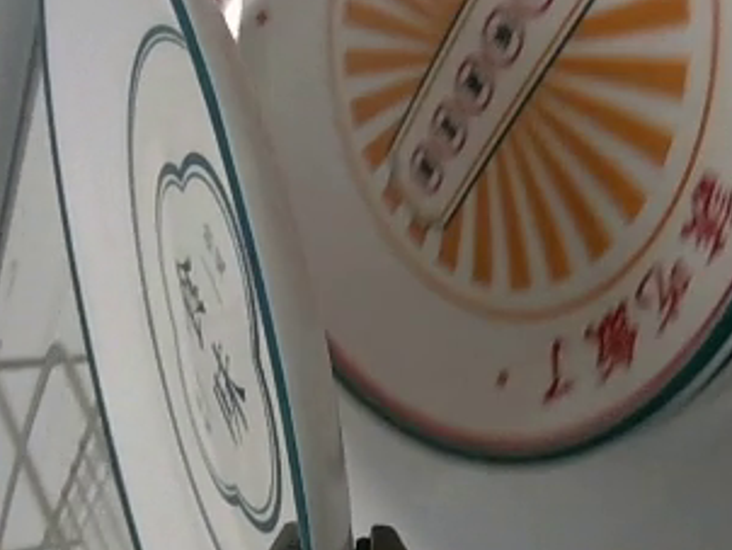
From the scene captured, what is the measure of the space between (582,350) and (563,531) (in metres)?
0.055

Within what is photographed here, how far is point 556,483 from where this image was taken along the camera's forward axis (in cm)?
22.4

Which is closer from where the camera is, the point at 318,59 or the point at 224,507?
the point at 224,507

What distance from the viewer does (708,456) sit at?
188 millimetres

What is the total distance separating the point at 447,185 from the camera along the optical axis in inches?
8.81

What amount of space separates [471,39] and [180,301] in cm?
8.3

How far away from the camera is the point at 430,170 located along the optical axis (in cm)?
22.8

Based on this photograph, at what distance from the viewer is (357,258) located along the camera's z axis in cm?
25.0

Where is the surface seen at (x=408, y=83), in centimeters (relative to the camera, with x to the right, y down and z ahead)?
(1.0, -4.4, 23.0)

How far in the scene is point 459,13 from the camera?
0.703 feet

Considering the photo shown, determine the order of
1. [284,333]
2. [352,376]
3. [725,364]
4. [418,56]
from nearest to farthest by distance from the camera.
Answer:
[284,333], [725,364], [418,56], [352,376]

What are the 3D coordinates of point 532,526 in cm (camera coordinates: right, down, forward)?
(4.1, 6.3, 23.3)

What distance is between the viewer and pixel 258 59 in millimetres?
272

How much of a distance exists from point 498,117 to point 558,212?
0.025 meters

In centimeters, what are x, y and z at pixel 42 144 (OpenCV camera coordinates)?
(-15.6, -6.2, 46.6)

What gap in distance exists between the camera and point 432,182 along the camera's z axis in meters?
0.227

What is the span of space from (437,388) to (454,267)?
29 millimetres

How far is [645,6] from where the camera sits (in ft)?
0.577

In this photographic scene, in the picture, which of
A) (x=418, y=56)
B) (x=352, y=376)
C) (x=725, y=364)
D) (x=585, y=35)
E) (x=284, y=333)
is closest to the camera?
(x=284, y=333)

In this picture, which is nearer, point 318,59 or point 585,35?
point 585,35

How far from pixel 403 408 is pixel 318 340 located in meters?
0.120

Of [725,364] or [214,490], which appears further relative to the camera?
[214,490]
